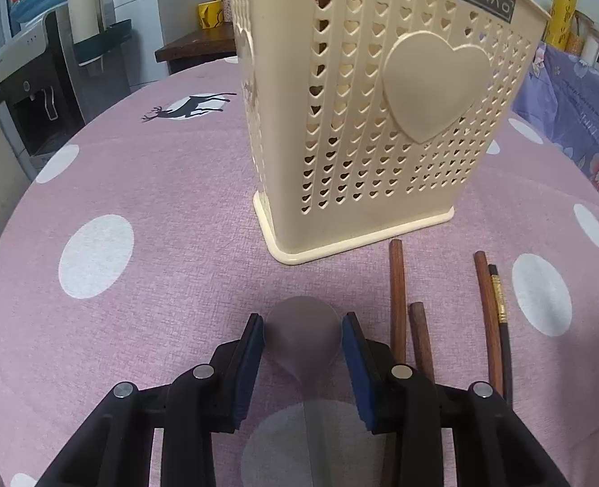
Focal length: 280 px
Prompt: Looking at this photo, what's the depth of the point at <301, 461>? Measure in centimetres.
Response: 9.0 centimetres, roughly.

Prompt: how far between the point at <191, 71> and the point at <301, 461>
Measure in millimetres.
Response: Close to 488 millimetres.

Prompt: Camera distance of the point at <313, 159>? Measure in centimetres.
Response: That's 9.9 centimetres.

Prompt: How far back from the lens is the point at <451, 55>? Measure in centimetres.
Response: I'd say 7.0 centimetres.

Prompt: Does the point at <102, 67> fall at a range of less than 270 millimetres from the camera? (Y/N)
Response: N

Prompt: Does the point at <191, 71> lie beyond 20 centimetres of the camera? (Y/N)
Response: Y

